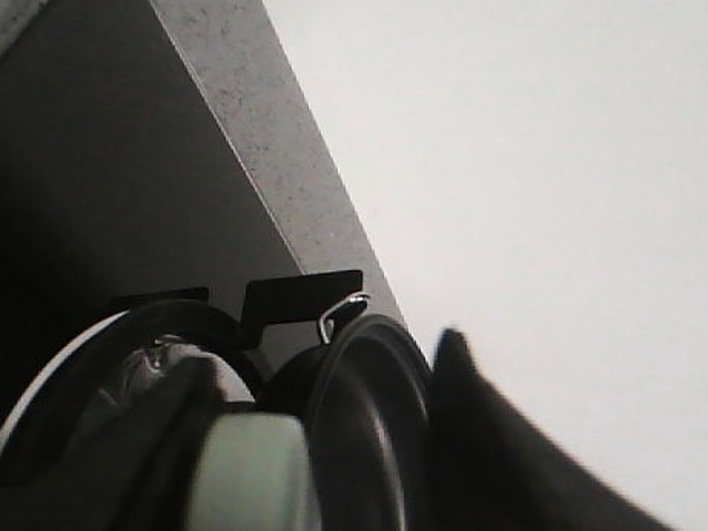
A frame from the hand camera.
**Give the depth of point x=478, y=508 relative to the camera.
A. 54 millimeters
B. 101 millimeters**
B.

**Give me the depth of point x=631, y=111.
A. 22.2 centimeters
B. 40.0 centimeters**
B.

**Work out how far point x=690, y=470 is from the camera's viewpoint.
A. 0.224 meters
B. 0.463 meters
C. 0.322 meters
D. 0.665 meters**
D.

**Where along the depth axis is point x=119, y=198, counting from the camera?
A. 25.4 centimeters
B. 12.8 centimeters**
A.

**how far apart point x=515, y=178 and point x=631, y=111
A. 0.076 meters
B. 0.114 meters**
A.

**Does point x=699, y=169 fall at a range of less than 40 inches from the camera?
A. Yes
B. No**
A.

